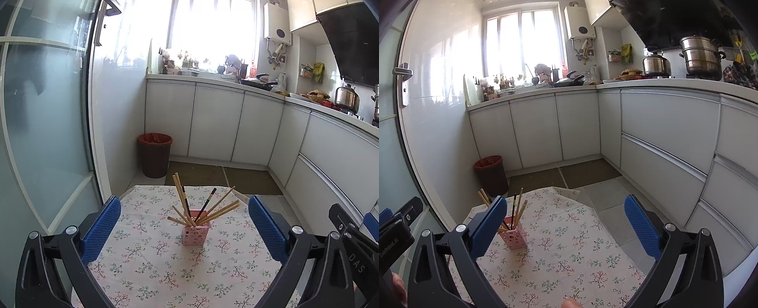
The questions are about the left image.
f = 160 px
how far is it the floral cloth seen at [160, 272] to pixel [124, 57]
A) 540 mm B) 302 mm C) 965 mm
C
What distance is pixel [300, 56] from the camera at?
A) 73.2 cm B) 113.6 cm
B
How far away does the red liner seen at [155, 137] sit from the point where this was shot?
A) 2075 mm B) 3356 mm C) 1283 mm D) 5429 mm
C
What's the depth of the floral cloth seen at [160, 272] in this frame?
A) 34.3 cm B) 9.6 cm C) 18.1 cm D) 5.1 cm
A
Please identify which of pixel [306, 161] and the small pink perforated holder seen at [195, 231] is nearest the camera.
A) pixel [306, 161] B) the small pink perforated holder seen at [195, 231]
B
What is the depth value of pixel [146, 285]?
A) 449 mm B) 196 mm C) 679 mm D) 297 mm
D
